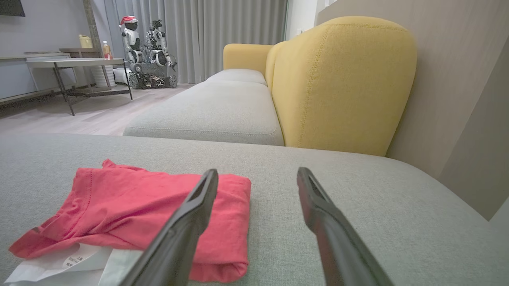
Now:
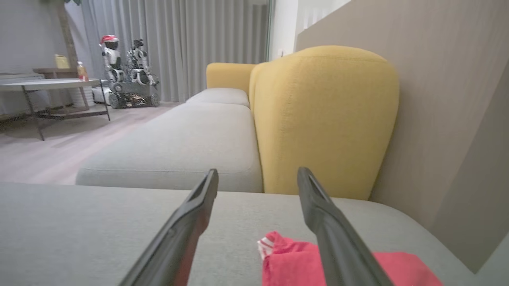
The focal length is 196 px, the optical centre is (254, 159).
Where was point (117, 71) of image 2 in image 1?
[137, 52]
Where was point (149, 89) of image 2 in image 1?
[167, 71]
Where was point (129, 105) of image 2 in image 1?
[149, 85]
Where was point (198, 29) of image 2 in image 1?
[215, 9]
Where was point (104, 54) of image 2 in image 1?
[124, 35]
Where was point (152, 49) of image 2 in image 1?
[169, 30]
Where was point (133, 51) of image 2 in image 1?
[151, 32]
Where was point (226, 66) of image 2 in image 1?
[244, 47]
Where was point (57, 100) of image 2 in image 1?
[82, 79]
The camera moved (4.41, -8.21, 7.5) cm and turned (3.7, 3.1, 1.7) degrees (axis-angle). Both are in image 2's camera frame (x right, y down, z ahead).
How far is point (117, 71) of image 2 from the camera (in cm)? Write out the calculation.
Match in image 1: (137, 52)
Lens distortion: small
With the camera's turn undone = (137, 52) rotated by (-3.7, -3.1, -1.7) degrees = (123, 68)
Shift in x = 123 - 117 = 6 px, too small to triangulate
Depth by eye ~ 302.9 cm
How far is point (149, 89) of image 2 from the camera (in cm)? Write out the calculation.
Match in image 1: (167, 71)
Lens distortion: small
With the camera's turn undone = (167, 71) rotated by (-3.7, -3.1, -1.7) degrees = (154, 86)
Shift in x = 154 - 149 = 5 px, too small to triangulate
Depth by eye ~ 301.9 cm
